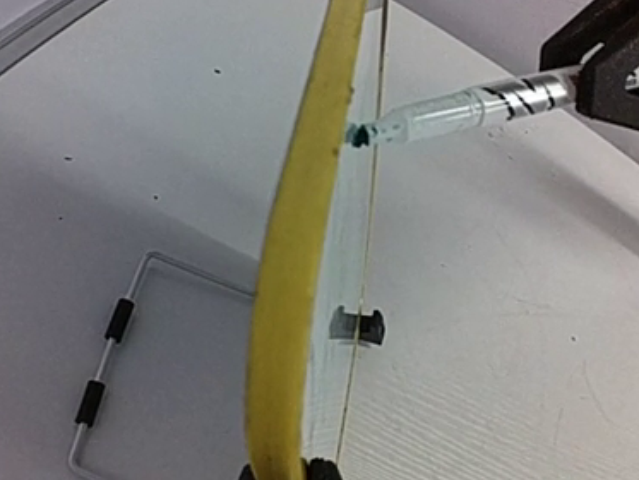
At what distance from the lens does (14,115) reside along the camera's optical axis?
0.40 metres

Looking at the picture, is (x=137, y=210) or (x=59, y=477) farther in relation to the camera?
(x=137, y=210)

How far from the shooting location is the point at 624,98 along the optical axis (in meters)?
0.15

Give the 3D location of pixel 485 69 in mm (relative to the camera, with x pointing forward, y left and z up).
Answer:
(696, -212, 212)

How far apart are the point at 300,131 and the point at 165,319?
32.1 centimetres

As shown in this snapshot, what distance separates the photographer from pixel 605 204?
0.63m

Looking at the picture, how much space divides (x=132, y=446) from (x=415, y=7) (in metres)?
0.65

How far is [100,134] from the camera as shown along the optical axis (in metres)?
0.43

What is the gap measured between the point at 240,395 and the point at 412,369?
12.9 centimetres

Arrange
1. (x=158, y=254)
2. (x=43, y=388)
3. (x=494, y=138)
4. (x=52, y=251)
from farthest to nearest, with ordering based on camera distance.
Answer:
(x=494, y=138), (x=158, y=254), (x=52, y=251), (x=43, y=388)

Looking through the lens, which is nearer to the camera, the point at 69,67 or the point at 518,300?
the point at 69,67

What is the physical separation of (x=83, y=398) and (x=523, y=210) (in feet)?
1.45

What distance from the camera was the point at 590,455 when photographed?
0.43m

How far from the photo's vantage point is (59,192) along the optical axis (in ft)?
1.26

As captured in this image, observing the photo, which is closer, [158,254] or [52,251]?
[52,251]

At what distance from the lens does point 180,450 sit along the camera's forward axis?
1.070 ft

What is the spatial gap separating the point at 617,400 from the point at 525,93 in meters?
0.44

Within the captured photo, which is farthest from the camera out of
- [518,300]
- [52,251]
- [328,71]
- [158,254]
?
[518,300]

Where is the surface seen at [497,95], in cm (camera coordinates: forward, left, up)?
(13.6, -4.4, 3.5)

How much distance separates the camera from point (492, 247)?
51.7 centimetres

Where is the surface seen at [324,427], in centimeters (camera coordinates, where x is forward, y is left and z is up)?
(36.3, -0.4, -12.1)

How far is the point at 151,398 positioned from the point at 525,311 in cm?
32.1

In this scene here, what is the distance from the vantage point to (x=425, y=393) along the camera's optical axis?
0.41 m
